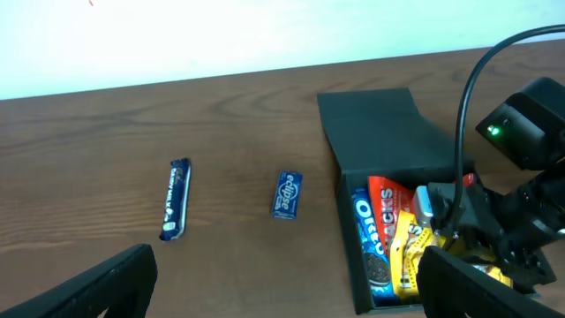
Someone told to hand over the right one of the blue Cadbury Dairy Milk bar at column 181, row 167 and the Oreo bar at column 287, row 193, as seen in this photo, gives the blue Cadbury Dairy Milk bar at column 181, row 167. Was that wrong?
Yes
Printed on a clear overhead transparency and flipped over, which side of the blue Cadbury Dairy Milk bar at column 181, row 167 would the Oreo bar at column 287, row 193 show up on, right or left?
Left
